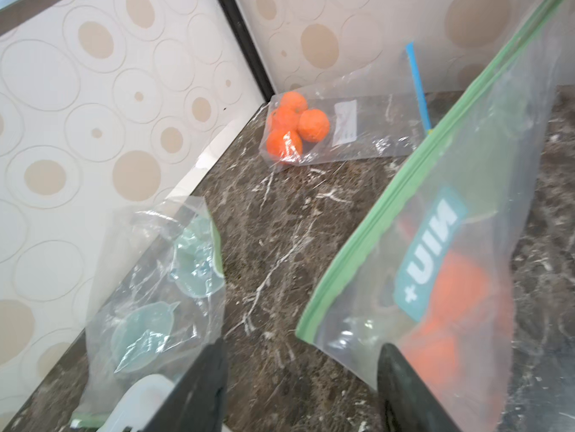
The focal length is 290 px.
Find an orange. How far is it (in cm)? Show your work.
Location: (315, 125)
Opposite edges: (313, 109), (313, 142)
Size in the image = 142 - 109 = 33 px
Physical size ~ 6.5 cm
Depth = focal length * physical size / size in the image = 290 * 6.5 / 33 = 57.1 cm
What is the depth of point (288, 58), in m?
0.78
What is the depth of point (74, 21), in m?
0.50
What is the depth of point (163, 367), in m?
0.36
